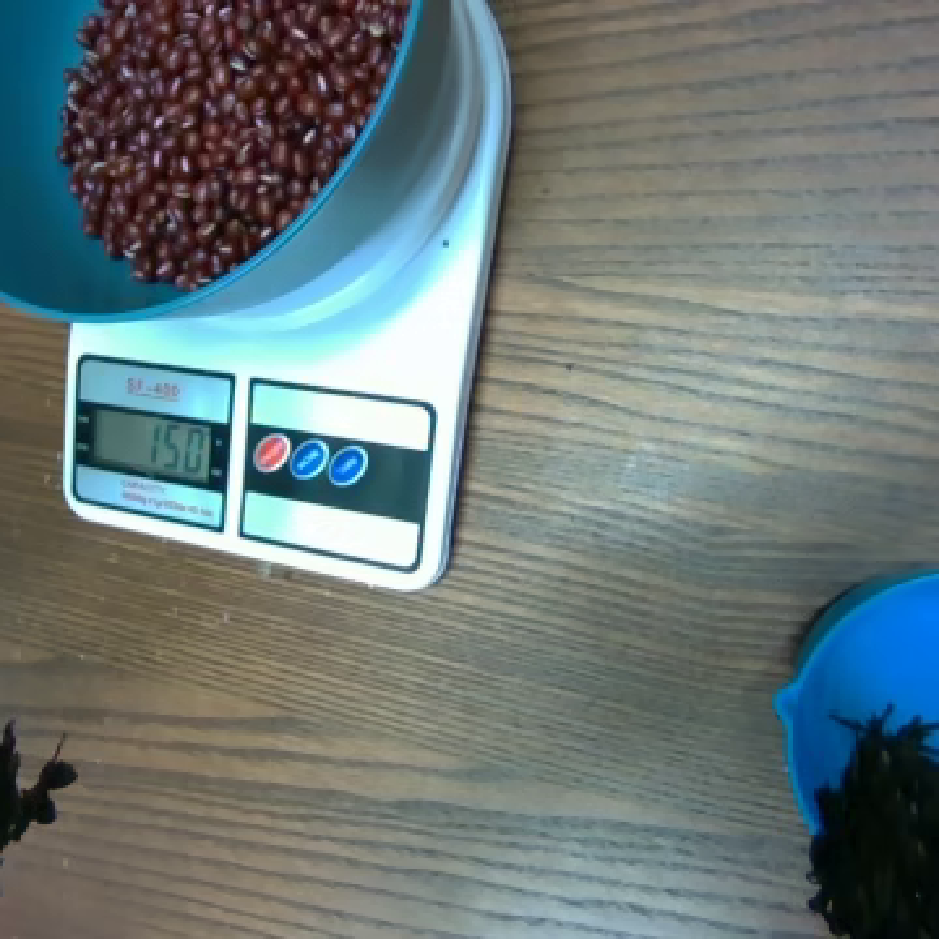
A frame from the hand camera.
Is the display at <155, 449> sitting left or right of the fingertips? Answer: left
How far ahead of the fingertips, along the gripper's axis, is the display at <155, 449>? Report lengths in centimeters. Answer: 21.1
